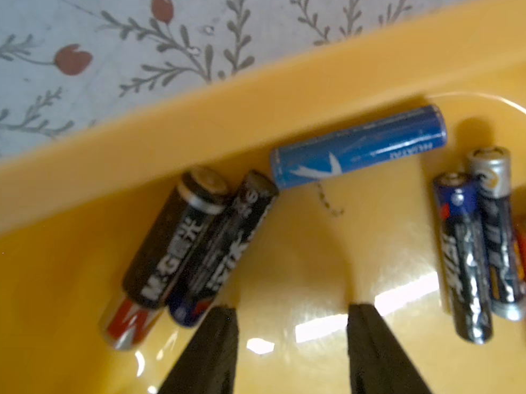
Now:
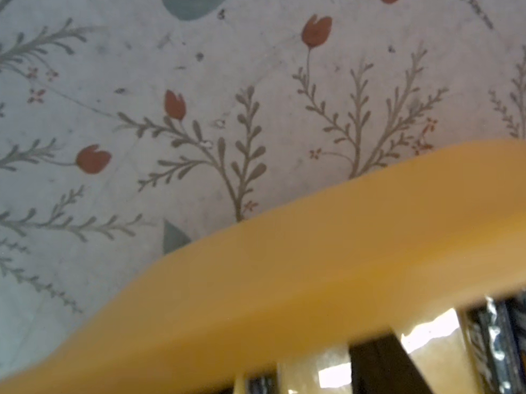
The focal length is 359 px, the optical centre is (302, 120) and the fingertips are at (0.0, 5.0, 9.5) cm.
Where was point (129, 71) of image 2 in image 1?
out of view
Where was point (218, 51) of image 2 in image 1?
out of view
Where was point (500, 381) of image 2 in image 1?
[469, 291]
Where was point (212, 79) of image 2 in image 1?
out of view
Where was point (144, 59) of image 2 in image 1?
out of view
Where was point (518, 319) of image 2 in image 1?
[491, 233]
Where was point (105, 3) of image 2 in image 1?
out of view
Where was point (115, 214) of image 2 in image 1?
[95, 119]
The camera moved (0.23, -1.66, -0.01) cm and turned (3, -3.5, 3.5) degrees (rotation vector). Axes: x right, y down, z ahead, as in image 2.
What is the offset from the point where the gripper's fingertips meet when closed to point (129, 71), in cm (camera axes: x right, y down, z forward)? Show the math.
In image 1: out of view, so can't triangulate
Depth ≈ 9.6 cm
Right of the camera = (x - centre x) × depth / focal length = (129 - 302) × 9.6 / 359 = -4.6 cm
Down from the camera = (y - centre y) × depth / focal length = (71 - 120) × 9.6 / 359 = -1.3 cm
Offset = (right, down, depth) - fingertips = (-4.6, -1.3, 9.6) - (0.0, 5.0, 9.5) = (-4.6, -6.3, 0.1) cm
Would the fingertips close on that exact spot? no
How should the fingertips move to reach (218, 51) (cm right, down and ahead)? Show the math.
In image 1: out of view, so can't triangulate
Depth ≈ 9.4 cm
Right of the camera = (x - centre x) × depth / focal length = (218 - 302) × 9.4 / 359 = -2.2 cm
Down from the camera = (y - centre y) × depth / focal length = (51 - 120) × 9.4 / 359 = -1.8 cm
Offset = (right, down, depth) - fingertips = (-2.2, -1.8, 9.4) - (0.0, 5.0, 9.5) = (-2.2, -6.8, -0.1) cm
Would the fingertips close on that exact spot? no
